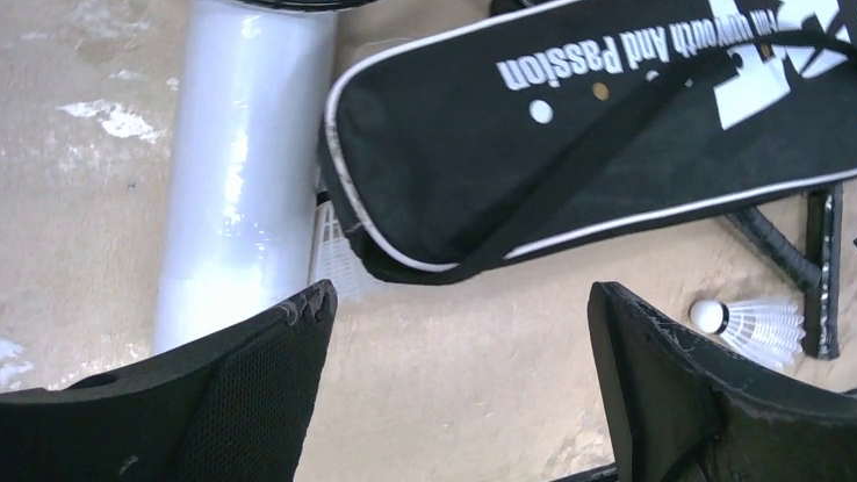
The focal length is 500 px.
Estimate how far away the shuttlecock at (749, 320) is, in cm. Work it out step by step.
Real span ≈ 8.0 cm
Endpoints: (706, 299), (800, 346)
Span in the image = √((800 − 706)² + (346 − 299)²) = 105 px
Distance = focal length × real span / span in the image = 500 × 8.0 / 105 = 38.1 cm
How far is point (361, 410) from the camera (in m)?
0.306
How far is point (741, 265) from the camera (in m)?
0.436
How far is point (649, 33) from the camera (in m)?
0.267
